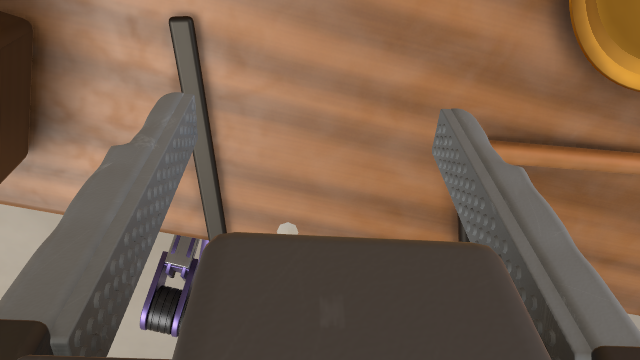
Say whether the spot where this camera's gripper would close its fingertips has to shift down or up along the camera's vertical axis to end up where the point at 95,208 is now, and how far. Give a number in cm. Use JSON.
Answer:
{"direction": "down", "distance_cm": 2.5}

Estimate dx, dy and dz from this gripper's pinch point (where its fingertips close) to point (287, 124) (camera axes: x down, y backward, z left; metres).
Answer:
(-0.026, -0.235, 0.026)

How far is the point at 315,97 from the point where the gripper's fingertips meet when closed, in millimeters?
228

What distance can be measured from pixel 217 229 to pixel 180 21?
0.612 ft

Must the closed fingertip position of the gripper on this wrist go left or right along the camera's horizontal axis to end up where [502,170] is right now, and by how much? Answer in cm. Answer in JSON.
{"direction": "right", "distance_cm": 4.9}

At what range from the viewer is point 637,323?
1.711m

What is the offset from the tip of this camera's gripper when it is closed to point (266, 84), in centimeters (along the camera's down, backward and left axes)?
(-5.5, -21.6, 4.1)

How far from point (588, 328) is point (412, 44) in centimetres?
31.3

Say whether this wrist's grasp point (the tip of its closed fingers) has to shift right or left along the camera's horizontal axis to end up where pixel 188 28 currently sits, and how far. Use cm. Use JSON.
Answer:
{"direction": "left", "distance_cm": 9.3}

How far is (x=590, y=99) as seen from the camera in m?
0.398

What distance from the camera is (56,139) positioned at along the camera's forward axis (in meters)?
0.404

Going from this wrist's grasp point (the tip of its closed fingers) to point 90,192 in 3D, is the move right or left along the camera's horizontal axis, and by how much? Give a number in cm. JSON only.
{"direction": "left", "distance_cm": 5.0}

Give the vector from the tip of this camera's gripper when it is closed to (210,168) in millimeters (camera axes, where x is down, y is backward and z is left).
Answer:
(10, -246, 91)

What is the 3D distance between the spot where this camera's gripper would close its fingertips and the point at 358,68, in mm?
224

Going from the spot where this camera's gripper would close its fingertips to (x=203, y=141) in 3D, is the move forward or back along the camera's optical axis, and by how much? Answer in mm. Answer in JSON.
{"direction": "forward", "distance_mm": 233}

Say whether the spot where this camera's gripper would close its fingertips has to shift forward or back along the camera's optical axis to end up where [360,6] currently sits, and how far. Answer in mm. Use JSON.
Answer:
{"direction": "forward", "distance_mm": 187}

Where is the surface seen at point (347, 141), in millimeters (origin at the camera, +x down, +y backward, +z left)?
(-32, -413, -23)

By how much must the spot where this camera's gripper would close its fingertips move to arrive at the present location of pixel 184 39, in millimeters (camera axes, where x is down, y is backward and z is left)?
(-82, -188, 97)

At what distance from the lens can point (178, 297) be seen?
948 mm
